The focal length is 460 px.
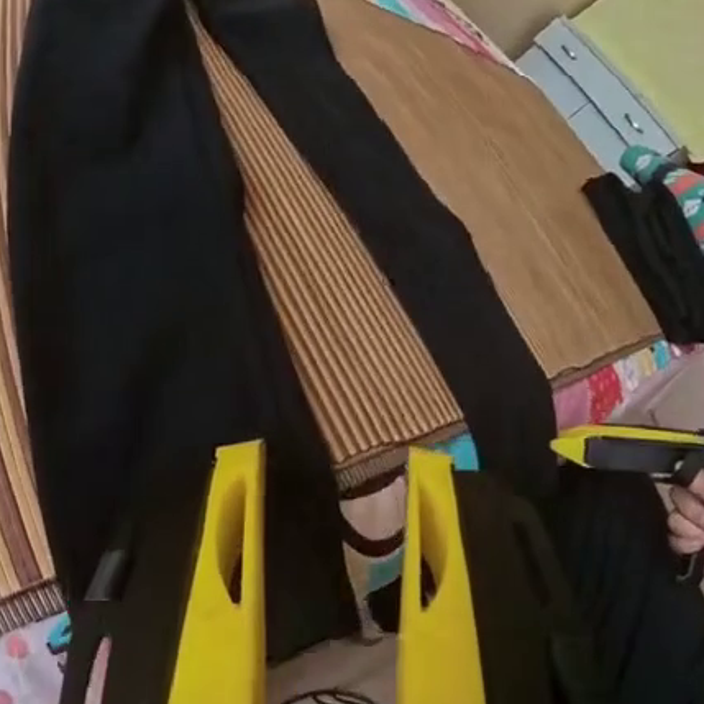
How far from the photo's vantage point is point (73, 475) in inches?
6.56

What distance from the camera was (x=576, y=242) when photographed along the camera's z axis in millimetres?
732

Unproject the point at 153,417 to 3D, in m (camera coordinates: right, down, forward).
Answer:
(-0.096, 0.029, 0.210)

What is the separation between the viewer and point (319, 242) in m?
0.344

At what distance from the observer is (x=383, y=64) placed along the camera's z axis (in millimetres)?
664

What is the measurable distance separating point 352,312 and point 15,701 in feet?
0.955

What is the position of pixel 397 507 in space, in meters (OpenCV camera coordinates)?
(0.028, 0.091, 0.261)

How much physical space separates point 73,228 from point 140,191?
0.052m

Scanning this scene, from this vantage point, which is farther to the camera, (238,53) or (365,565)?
(238,53)

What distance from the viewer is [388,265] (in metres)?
0.375

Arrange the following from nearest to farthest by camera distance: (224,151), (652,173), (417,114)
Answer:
(224,151) → (417,114) → (652,173)

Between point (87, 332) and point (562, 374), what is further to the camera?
point (562, 374)

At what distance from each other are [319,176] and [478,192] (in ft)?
0.876

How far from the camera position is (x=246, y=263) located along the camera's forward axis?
0.280 m

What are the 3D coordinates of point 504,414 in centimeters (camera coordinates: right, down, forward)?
(12.2, 4.6, 35.6)

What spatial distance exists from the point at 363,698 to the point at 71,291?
3.179ft

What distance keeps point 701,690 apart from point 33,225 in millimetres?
690

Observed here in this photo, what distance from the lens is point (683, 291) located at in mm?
803

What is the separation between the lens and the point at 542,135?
0.990 m

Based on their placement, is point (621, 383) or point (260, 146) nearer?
point (260, 146)

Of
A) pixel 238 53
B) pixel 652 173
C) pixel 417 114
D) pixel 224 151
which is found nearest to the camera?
pixel 224 151

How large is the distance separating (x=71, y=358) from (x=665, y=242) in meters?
1.006

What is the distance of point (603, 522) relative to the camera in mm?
473
